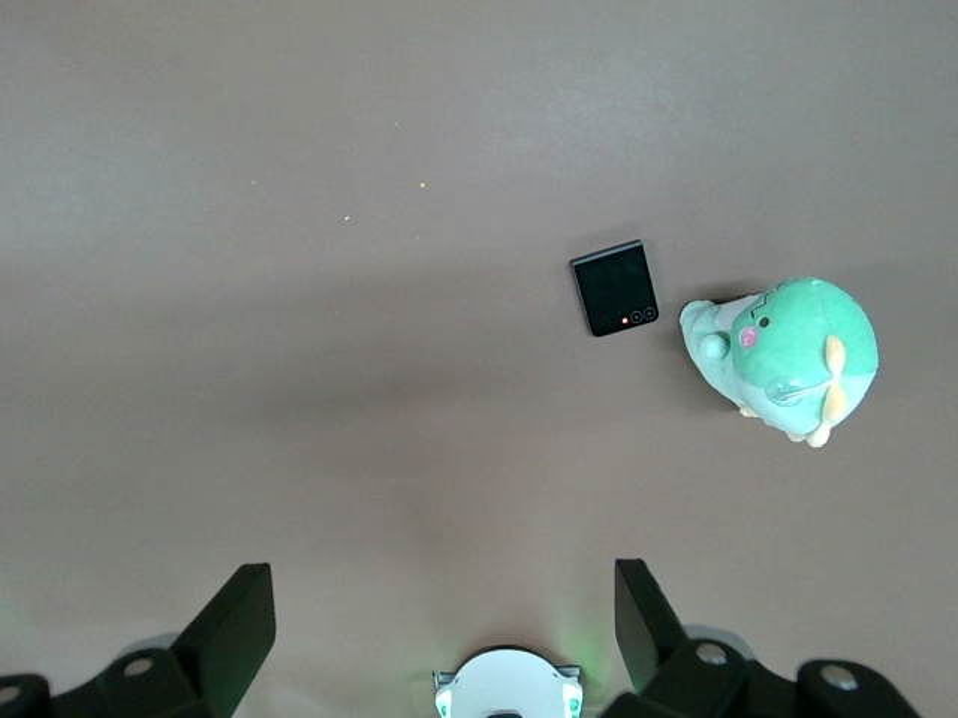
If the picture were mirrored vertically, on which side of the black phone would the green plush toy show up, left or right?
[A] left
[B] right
B
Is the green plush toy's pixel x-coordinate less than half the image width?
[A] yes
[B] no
B
